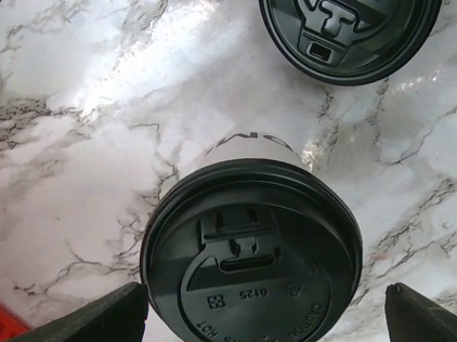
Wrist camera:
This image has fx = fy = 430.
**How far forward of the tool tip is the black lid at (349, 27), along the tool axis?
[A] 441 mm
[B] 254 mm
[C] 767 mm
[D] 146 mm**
D

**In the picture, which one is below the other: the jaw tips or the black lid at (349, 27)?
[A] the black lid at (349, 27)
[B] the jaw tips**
B

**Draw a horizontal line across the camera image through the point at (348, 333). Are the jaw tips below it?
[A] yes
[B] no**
B

